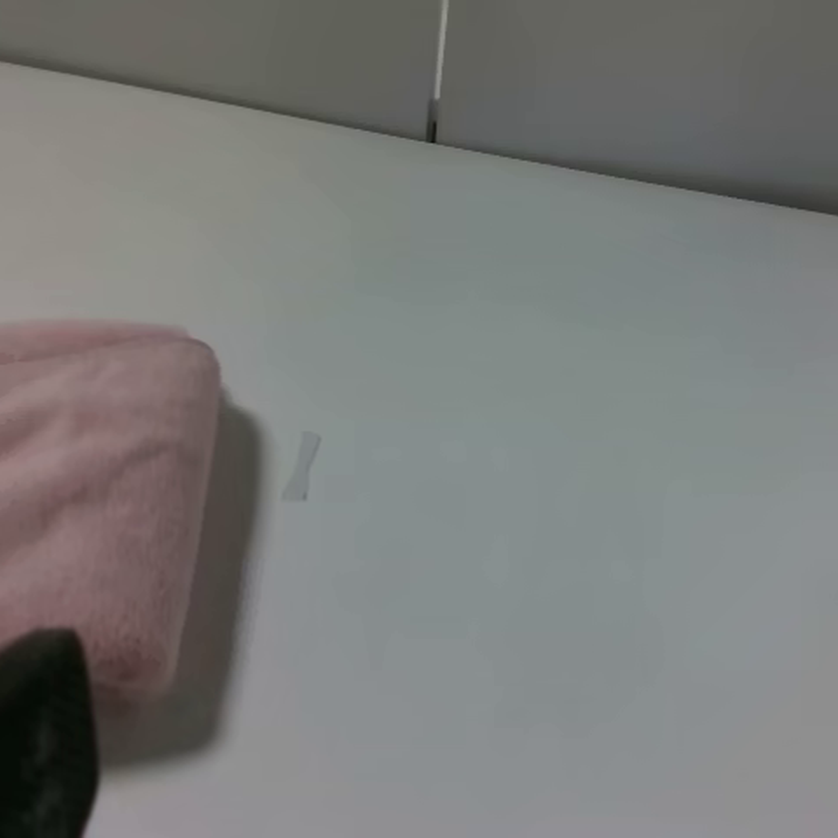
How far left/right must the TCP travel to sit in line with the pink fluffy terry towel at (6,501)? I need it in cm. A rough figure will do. 16 left
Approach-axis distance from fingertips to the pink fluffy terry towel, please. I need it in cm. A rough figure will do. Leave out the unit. 22
